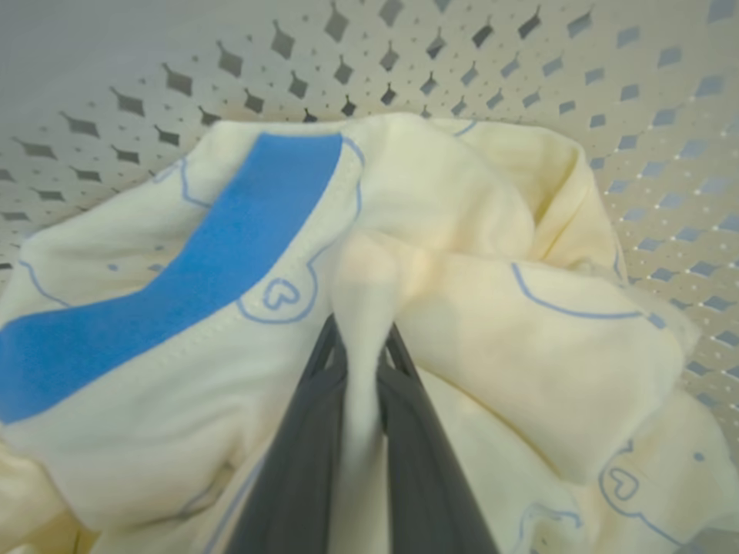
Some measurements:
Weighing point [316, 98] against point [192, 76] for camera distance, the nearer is point [192, 76].
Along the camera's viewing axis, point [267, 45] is 3.6 in out.
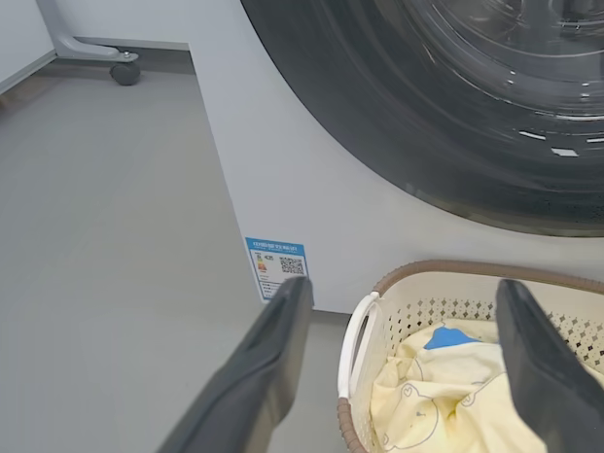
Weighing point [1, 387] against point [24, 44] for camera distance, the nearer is point [1, 387].
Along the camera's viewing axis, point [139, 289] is 28.4 in out.
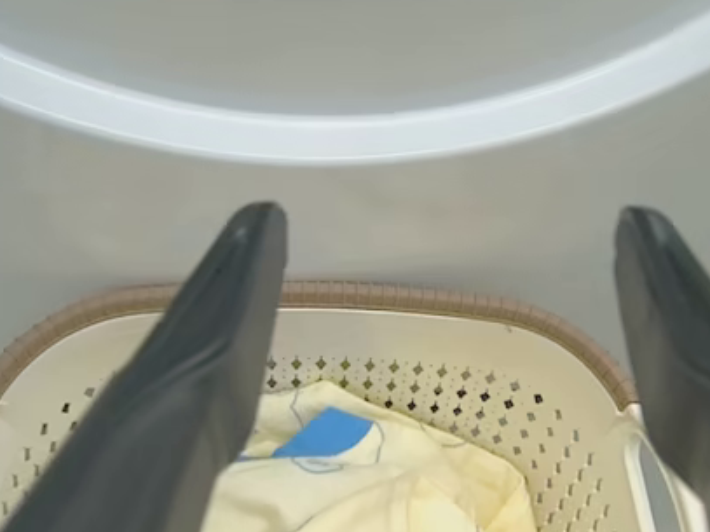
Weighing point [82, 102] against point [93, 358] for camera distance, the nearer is point [82, 102].
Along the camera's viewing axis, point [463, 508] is 17.1 in out.
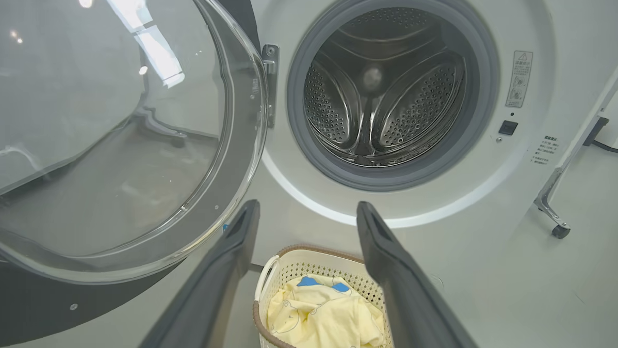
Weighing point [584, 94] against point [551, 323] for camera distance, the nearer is point [584, 94].
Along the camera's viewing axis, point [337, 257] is 22.5 in out.
